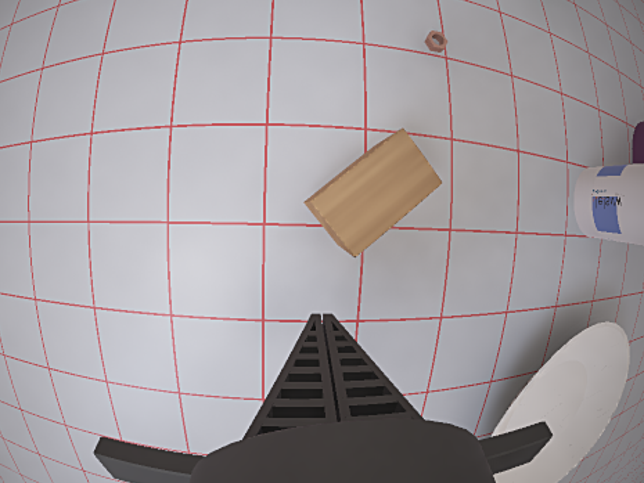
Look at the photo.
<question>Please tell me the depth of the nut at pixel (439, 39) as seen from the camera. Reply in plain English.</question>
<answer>From where the picture was taken, the nut at pixel (439, 39) is about 13.2 cm away.</answer>
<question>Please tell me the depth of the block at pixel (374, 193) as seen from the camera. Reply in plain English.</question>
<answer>From where the picture was taken, the block at pixel (374, 193) is about 10.2 cm away.</answer>
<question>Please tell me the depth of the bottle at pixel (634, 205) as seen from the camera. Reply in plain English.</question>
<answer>From where the picture was taken, the bottle at pixel (634, 205) is about 10.8 cm away.</answer>
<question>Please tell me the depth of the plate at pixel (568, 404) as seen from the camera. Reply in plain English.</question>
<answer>From where the picture was taken, the plate at pixel (568, 404) is about 17.0 cm away.</answer>
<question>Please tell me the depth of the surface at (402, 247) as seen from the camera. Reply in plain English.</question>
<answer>From where the picture was taken, the surface at (402, 247) is about 14.2 cm away.</answer>
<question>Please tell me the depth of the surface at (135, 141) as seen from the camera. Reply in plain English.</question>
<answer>From where the picture was taken, the surface at (135, 141) is about 12.3 cm away.</answer>
